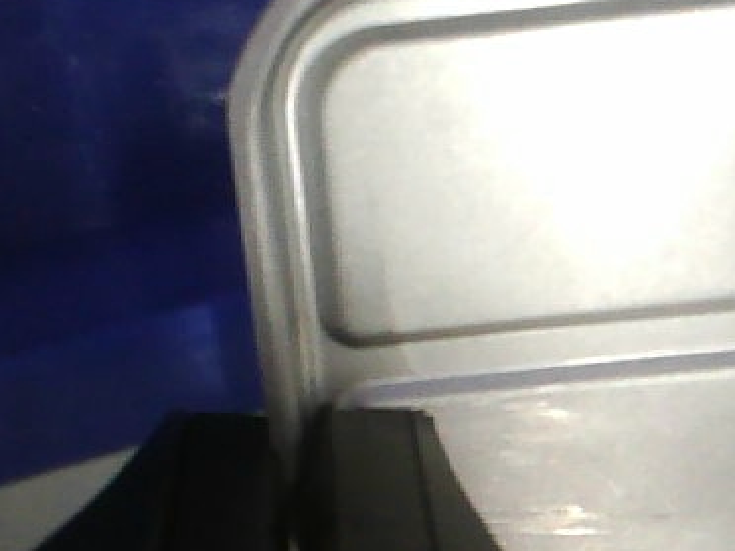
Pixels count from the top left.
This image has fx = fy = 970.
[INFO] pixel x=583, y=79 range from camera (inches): 4.5
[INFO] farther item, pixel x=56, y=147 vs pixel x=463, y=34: pixel x=56, y=147
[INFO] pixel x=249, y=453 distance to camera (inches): 4.0
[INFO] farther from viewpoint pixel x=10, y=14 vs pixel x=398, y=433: pixel x=10, y=14
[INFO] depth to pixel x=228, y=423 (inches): 4.2
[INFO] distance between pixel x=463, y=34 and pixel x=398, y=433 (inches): 1.8
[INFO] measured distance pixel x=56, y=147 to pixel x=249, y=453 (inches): 8.3
